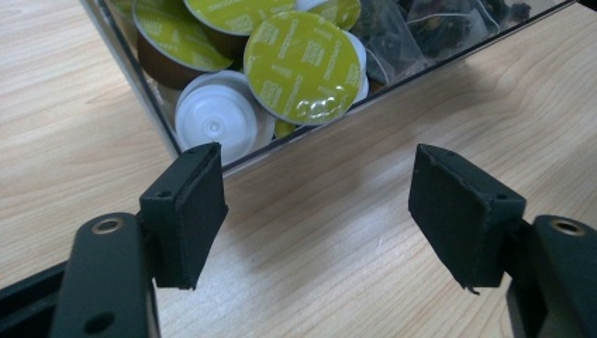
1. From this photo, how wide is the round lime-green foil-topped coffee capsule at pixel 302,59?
51mm
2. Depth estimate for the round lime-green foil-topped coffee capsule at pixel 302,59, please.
132mm
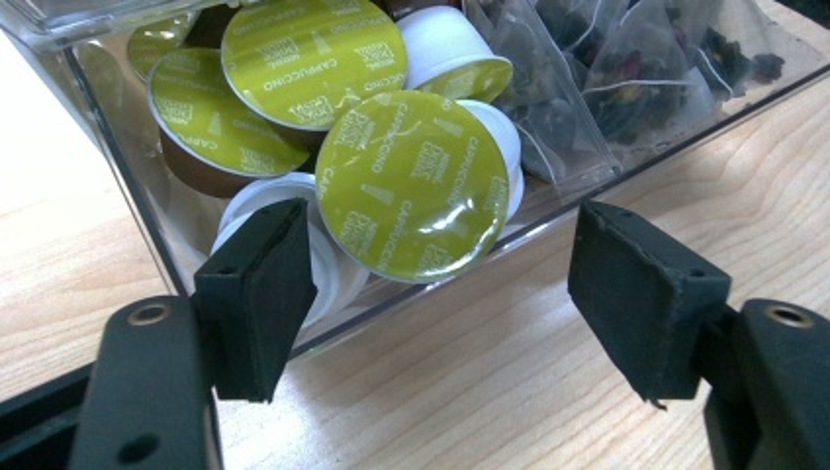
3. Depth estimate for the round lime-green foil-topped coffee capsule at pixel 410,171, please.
112mm
